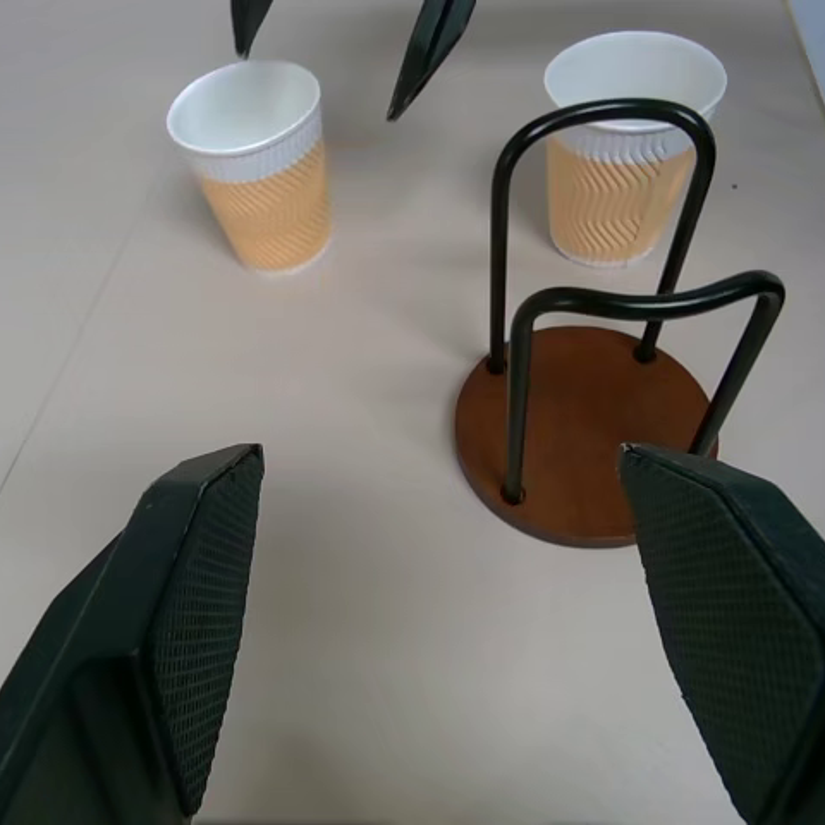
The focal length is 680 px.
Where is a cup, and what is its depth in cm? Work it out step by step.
Pixel: (246, 121)
Opposite edges: (197, 172), (323, 161)
Size in the image = √((323 − 197)² + (172 − 161)²) = 126 px
Actual size ≈ 6.0 cm
Depth = focal length × actual size / size in the image = 680 × 6.0 / 126 = 32.4 cm
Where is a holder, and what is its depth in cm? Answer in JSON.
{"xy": [600, 391], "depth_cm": 28.7}
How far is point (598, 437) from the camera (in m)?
0.275
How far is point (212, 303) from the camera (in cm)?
36.3
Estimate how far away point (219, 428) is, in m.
0.314
